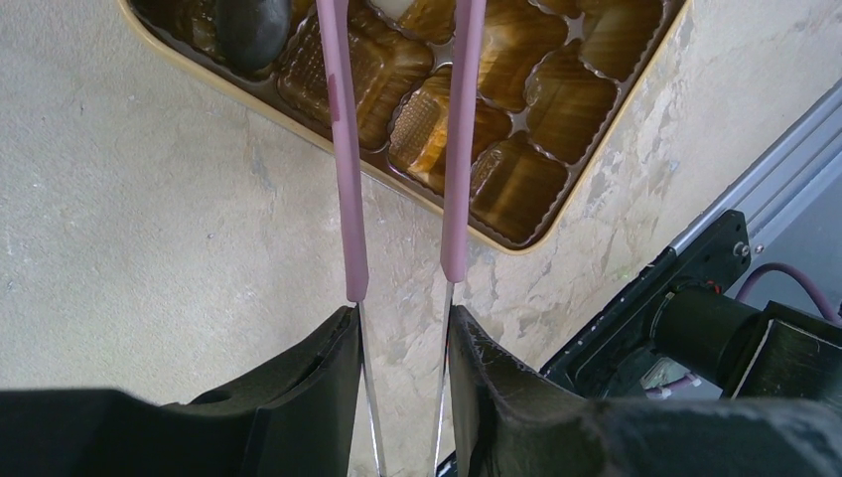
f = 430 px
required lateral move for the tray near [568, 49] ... Right
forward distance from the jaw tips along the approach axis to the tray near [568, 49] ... 0.096 m
